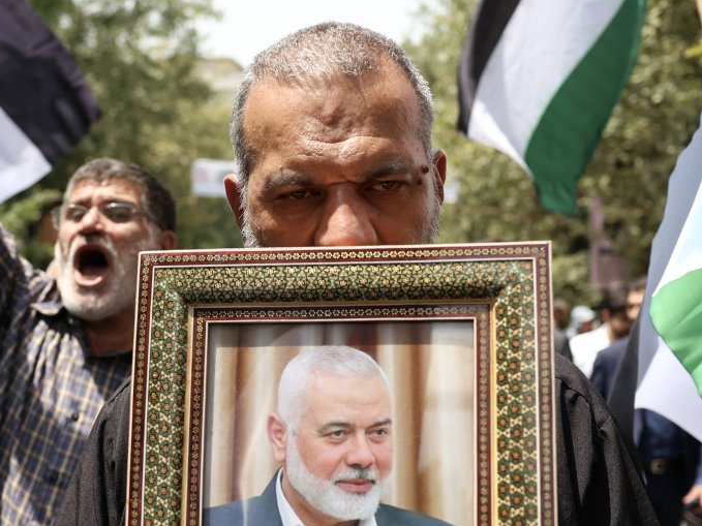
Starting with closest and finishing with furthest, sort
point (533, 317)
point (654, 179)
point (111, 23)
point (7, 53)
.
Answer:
point (533, 317) < point (7, 53) < point (654, 179) < point (111, 23)

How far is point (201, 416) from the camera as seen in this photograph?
1538mm

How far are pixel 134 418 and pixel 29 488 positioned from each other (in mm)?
1732

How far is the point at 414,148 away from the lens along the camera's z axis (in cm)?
180

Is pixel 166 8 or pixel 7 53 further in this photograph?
pixel 166 8

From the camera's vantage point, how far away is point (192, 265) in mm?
1569

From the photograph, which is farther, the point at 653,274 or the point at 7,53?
the point at 7,53

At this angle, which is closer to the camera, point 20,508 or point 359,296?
point 359,296

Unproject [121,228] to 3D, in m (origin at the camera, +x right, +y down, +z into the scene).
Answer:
(-0.59, -0.09, 3.40)

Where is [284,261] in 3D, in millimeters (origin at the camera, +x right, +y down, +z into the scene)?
(-78, -1, 1556)

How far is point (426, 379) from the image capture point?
1.52 metres

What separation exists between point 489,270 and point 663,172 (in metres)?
22.2

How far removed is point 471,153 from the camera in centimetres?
2641

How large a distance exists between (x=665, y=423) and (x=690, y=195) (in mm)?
4572

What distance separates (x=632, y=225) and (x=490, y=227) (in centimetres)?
465

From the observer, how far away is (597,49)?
5.69 metres

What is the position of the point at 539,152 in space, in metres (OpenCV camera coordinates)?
(0.80, -0.47, 5.82)

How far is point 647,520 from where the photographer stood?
172 centimetres

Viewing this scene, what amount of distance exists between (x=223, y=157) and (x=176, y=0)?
598 inches

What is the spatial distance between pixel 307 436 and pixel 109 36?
29.1 metres

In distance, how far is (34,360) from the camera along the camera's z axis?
3.30 m

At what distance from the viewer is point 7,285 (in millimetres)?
3410

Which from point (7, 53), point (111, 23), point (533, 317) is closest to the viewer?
point (533, 317)
